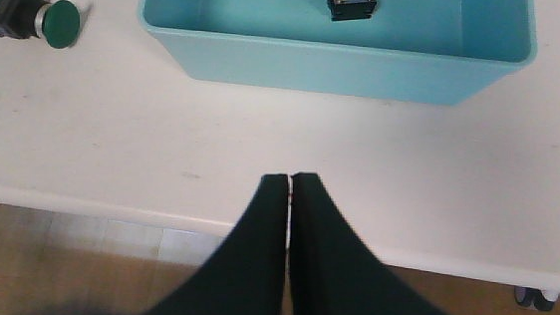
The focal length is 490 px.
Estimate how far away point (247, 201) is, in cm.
35.3
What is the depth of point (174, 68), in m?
0.388
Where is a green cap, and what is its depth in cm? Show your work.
Position in the image: (62, 20)
Edges: (61, 0), (61, 48)
Apparent size = 48 - 0 = 48 px
Real size ~ 3.7 cm
Depth = focal length * real size / apparent size = 490 * 3.7 / 48 = 37.8 cm
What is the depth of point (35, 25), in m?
0.370
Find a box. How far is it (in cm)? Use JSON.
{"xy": [451, 25], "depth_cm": 39.3}
